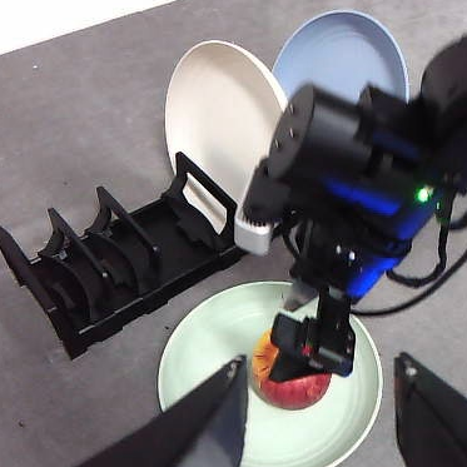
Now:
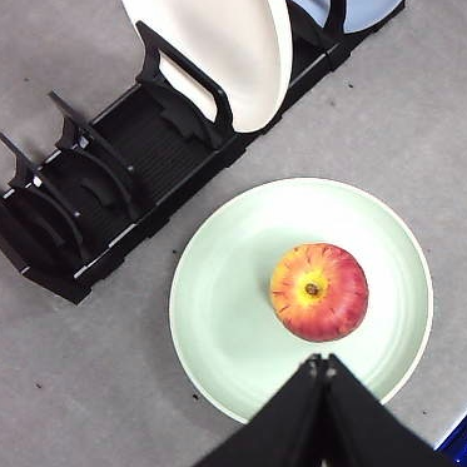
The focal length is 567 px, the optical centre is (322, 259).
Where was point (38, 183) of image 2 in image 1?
[63, 256]
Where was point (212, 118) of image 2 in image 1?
[218, 230]
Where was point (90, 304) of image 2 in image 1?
[84, 361]
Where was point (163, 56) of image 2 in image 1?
[190, 180]
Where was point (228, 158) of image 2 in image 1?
[226, 262]
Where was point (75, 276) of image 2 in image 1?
[80, 332]
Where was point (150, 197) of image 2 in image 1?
[159, 279]
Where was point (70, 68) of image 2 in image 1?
[105, 181]
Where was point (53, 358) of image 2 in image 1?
[39, 402]
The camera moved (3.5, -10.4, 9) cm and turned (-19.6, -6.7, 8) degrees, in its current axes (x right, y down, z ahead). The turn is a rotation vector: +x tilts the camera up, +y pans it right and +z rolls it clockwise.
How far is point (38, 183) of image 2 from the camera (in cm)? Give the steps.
In image 1: (63, 256)
Lens distortion: small
Without the rotation = (63, 256) rotated by (19.6, 6.7, -8) degrees = (117, 92)
Shift in y = 92 - 183 = -91 px
Pixels from centre = 92 - 259 = -167 px
Depth = (focal length × move down - pixels from centre × move ahead) / shift = (567 × (-10.4) - (-167) × 9) / (-91) = (-5896.8 - (-1503)) / (-91) = -4393.8 / (-91) = 48.3 cm
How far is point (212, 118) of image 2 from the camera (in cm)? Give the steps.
In image 1: (218, 230)
Lens distortion: small
Without the rotation = (218, 230) rotated by (19.6, 6.7, -8) degrees = (263, 38)
Shift in y = 38 - 118 = -80 px
Pixels from centre = 38 - 259 = -221 px
Depth = (focal length × move down - pixels from centre × move ahead) / shift = (567 × (-10.4) - (-221) × 9) / (-80) = (-5896.8 - (-1989)) / (-80) = -3907.8 / (-80) = 48.8 cm
